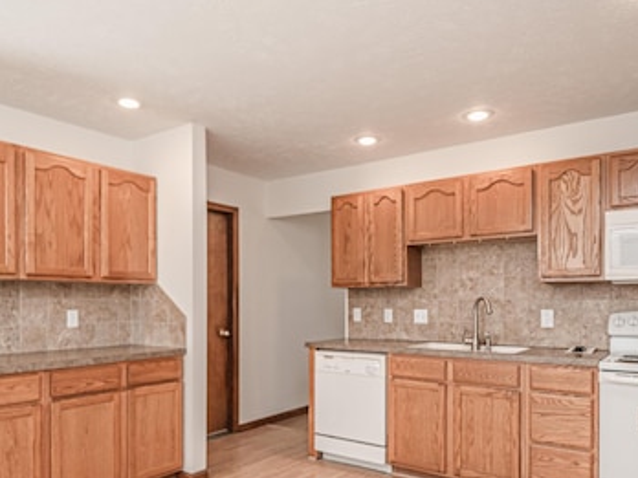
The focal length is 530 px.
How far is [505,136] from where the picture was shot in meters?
3.99

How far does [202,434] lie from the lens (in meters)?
3.56

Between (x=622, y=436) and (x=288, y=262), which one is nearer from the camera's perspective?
(x=622, y=436)

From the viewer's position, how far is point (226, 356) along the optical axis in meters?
4.88

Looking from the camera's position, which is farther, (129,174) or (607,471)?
(129,174)

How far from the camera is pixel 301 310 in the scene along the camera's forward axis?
225 inches

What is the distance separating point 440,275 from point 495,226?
0.73 meters

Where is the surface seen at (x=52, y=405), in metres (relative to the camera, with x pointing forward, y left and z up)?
(2.82, 1.45, -0.92)

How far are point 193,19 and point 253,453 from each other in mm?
3207

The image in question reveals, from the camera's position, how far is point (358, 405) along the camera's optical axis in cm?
383

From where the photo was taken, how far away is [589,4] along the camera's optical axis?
90.9 inches

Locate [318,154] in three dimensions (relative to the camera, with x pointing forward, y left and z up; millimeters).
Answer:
(4498, 6, 668)

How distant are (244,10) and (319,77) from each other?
0.74 m

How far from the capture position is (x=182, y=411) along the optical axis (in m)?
3.53

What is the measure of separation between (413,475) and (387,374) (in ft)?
2.38

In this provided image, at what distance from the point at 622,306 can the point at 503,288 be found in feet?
2.61

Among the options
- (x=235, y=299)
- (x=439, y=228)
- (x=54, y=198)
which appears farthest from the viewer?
(x=235, y=299)

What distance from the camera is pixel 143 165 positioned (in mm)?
4062

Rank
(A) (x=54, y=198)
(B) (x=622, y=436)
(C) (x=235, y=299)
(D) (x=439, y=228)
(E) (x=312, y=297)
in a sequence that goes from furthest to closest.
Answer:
1. (E) (x=312, y=297)
2. (C) (x=235, y=299)
3. (D) (x=439, y=228)
4. (A) (x=54, y=198)
5. (B) (x=622, y=436)

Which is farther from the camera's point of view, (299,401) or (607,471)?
(299,401)

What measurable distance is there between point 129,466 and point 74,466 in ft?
1.20

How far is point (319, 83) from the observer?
10.1ft

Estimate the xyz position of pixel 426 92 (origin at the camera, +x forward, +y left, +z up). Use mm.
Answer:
(3201, -620, 826)
